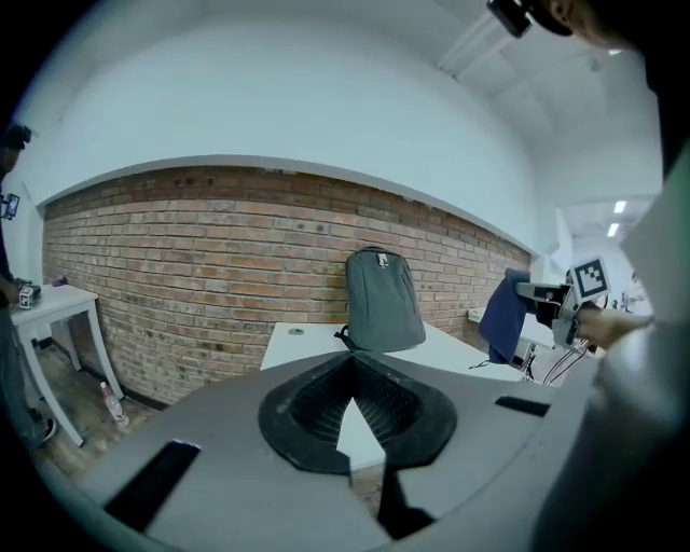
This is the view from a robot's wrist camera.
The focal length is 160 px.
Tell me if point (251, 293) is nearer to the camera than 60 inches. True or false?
True.

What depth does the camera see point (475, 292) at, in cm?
~104.8 centimeters.

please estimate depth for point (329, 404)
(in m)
~0.078 meters.

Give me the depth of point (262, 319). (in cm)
~66.8 centimeters.

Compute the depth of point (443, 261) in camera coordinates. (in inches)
~36.1 inches.

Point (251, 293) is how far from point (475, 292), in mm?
~1455 millimeters.

